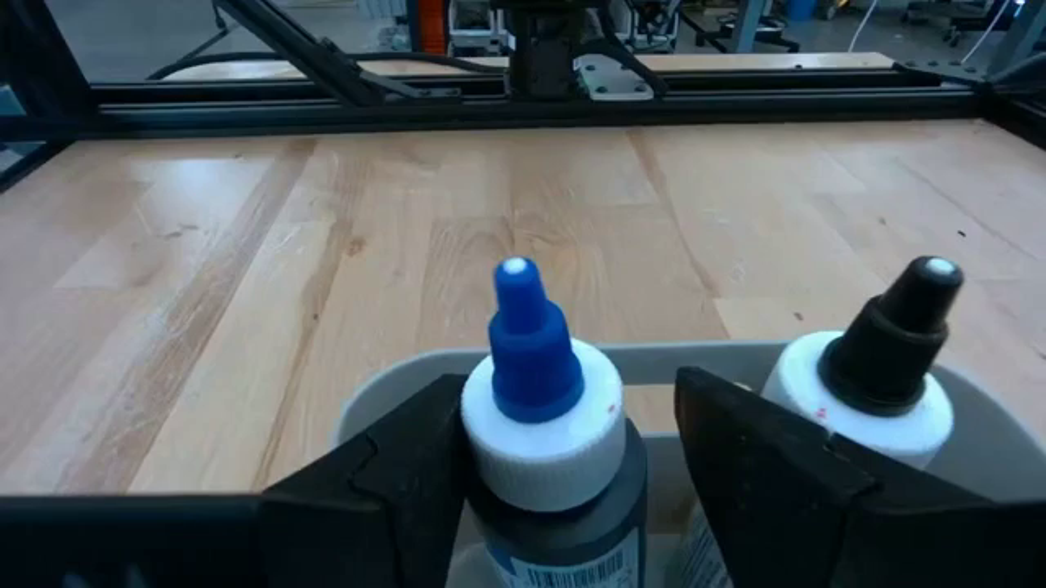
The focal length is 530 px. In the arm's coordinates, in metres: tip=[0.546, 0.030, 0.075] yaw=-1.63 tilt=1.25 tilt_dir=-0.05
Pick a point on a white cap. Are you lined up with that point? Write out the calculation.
White cap: at (546, 463)
Where the gripper would land, going straight down: (564, 570)
Error right in the picture ≈ -0.007 m
Error up in the picture ≈ -0.028 m (measured parallel to the ground, though from here the point appears above the landing spot)
Picture right, in the arm's axes = (cos(yaw), sin(yaw)) = (cos(-1.63), sin(-1.63)) = (-0.059, -0.998)
Picture up, in the arm's axes = (-sin(yaw), cos(yaw)) = (0.998, -0.059)
Move = error right × picture right + error up × picture up = -0.007 × (-0.059, -0.998) + (-0.028) × (0.998, -0.059) = (-0.028, 0.009) m
Goal = tip + move = (0.546, 0.030) + (-0.028, 0.009) = (0.518, 0.039) m
Length of the move = √((-0.028)² + 0.009²) = 0.029 m
Lined up (within 0.02 m)? 0.029 ≥ 0.02, so no
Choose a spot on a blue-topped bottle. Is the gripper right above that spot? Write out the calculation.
Blue-topped bottle: at (558, 497)
Where the gripper would land, going straight down: (564, 570)
Error right in the picture ≈ -0.005 m
Error up in the picture ≈ -0.029 m (measured parallel to the ground, though from here the point appears above the landing spot)
Picture right, in the arm's axes = (cos(yaw), sin(yaw)) = (cos(-1.63), sin(-1.63)) = (-0.059, -0.998)
Picture up, in the arm's axes = (-sin(yaw), cos(yaw)) = (0.998, -0.059)
Move = error right × picture right + error up × picture up = -0.005 × (-0.059, -0.998) + (-0.029) × (0.998, -0.059) = (-0.029, 0.007) m
Goal = tip + move = (0.546, 0.030) + (-0.029, 0.007) = (0.517, 0.037) m
Length of the move = √((-0.029)² + 0.007²) = 0.030 m
Lined up (within 0.02 m)? 0.030 ≥ 0.02, so no
